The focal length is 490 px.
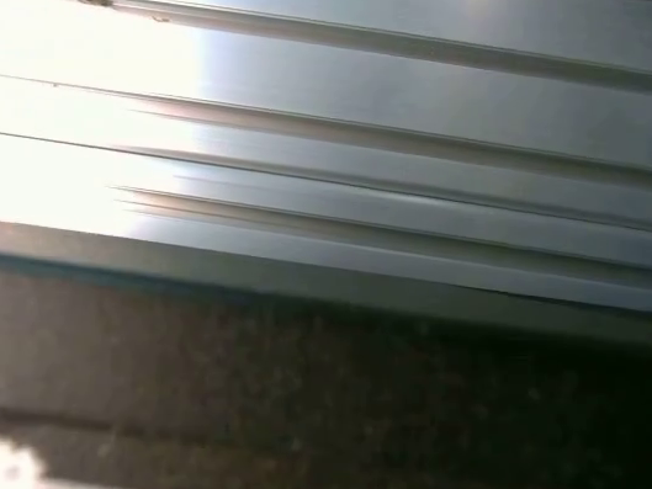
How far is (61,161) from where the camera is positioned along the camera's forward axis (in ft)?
0.693

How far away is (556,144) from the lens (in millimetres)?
203

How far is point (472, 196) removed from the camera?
20.7cm

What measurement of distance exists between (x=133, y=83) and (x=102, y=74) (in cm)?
1.4

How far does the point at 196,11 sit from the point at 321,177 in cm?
8.7

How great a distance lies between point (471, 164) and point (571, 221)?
0.050 metres

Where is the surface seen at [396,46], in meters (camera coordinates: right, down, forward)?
(0.029, -0.083, 0.203)

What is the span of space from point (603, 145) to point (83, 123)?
8.73 inches

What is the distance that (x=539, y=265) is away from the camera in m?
0.210

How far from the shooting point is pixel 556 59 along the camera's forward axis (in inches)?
7.91

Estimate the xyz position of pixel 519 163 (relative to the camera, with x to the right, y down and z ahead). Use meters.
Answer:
(0.082, -0.034, 0.205)

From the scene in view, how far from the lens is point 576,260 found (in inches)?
8.25

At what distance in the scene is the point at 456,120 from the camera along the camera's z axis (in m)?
0.204

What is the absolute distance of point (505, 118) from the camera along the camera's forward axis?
0.203 meters

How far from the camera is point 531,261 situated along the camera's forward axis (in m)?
0.210

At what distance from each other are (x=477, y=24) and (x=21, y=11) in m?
0.193

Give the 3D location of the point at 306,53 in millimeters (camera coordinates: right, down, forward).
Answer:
(-8, -80, 204)

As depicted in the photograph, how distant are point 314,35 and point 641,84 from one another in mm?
138
